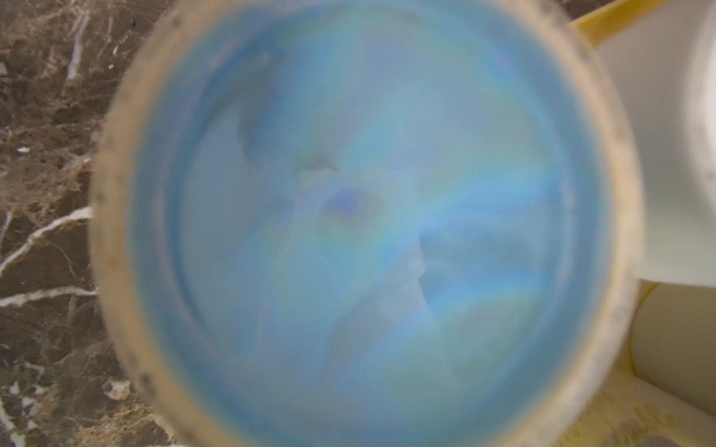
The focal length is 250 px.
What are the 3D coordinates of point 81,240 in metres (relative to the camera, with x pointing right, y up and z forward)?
(-0.171, -0.010, 0.156)

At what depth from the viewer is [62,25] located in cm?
15.9

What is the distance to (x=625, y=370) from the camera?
0.144m

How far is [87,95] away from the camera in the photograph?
0.158 meters

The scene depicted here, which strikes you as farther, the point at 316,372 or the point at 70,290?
the point at 70,290

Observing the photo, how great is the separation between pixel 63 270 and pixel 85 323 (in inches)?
1.32

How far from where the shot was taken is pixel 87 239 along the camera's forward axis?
6.12 inches

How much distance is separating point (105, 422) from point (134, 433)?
1.9 cm

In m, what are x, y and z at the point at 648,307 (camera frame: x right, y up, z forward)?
(0.167, -0.045, 0.143)

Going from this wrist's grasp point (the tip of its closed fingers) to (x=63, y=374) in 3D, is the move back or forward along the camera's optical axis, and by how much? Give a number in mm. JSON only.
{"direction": "forward", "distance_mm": 60}

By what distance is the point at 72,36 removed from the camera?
159 millimetres

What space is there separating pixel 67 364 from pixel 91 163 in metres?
0.117

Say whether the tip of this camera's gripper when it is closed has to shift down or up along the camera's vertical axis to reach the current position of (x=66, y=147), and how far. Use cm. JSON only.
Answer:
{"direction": "up", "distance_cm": 9.6}

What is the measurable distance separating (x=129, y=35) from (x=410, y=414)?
24.0 cm

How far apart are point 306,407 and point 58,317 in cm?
19.5

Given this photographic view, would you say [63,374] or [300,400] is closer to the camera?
[300,400]

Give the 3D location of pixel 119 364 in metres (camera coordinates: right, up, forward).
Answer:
(-0.145, -0.081, 0.154)

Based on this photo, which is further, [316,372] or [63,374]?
[63,374]

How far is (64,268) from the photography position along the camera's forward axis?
0.511 ft

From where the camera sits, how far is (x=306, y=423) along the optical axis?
0.061 meters

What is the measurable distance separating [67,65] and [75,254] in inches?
4.40

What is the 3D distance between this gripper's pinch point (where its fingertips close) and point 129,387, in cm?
15.6

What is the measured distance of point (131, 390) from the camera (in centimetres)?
15.4

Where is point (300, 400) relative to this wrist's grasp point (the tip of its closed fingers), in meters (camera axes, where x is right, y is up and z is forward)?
(-0.013, 0.008, -0.030)

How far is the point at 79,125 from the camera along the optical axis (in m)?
0.157
